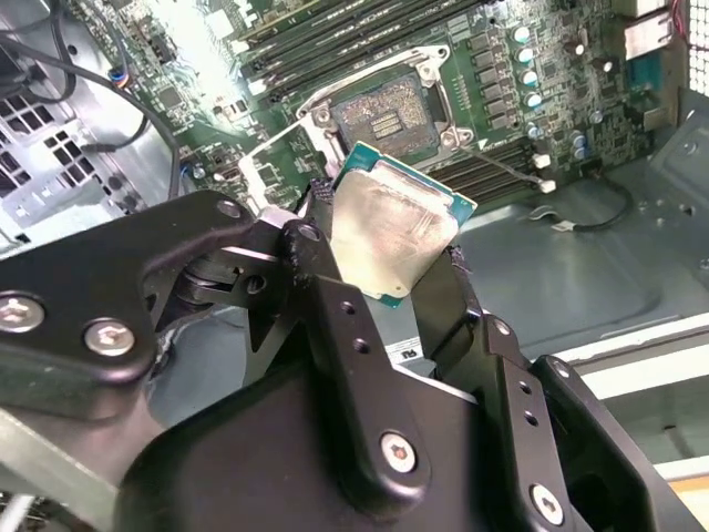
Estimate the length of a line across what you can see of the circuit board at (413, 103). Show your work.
True size ≈ 31.0 cm
Edges: (146, 103), (627, 103)
Size in pixels = 627 − 146 = 481 px
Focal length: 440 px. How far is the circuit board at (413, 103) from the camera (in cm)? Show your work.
Distance = focal length × true size ÷ size in pixels = 440 × 31.0 ÷ 481 = 28.4 cm
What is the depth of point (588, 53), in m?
0.262
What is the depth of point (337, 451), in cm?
6.4
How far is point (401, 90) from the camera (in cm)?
27.4
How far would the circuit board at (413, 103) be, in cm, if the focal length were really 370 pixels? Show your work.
Distance = focal length × true size ÷ size in pixels = 370 × 31.0 ÷ 481 = 23.8 cm
